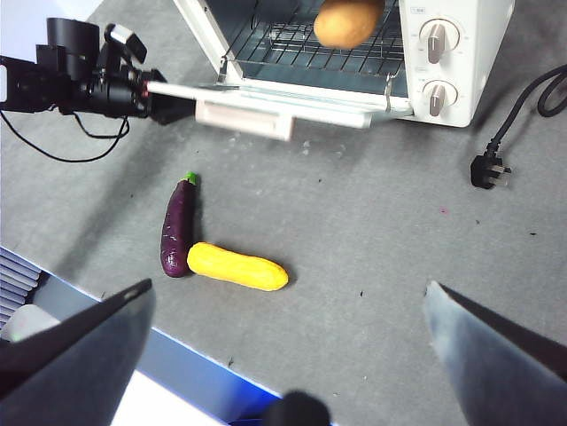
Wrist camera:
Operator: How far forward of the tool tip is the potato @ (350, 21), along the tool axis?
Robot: 305 millimeters
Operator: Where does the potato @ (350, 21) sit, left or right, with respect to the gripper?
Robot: right
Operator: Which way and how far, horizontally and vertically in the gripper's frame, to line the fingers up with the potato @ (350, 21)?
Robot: right by 57 millimeters, up by 103 millimeters
